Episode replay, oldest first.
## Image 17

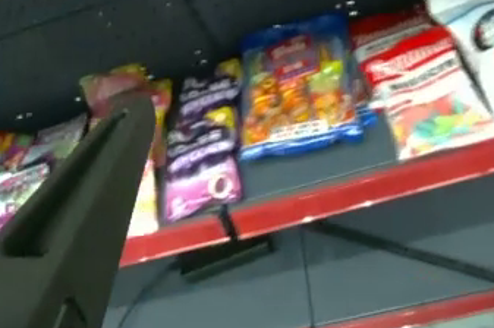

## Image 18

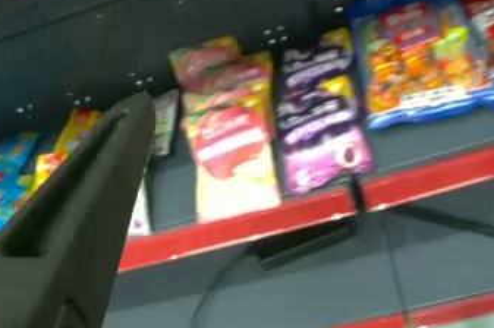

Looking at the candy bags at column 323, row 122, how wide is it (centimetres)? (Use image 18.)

11.8 cm

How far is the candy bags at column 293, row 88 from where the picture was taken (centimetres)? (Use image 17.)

65.4 cm

